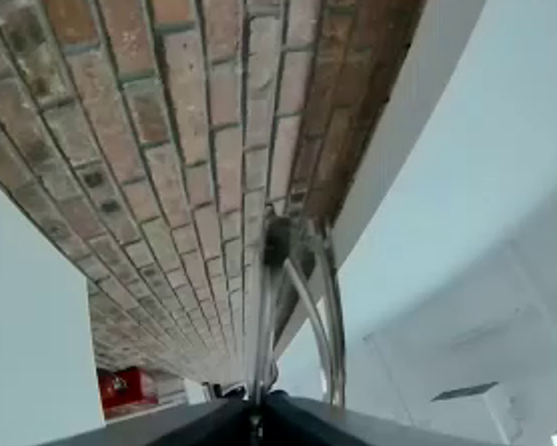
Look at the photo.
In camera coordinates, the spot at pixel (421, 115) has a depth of 486 mm.
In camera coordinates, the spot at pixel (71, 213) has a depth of 501 mm.
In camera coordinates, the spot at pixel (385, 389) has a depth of 3327 mm.
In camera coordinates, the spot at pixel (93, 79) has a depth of 347 mm.
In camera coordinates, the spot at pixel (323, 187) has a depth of 819 mm.
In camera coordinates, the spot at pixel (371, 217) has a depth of 735 mm.
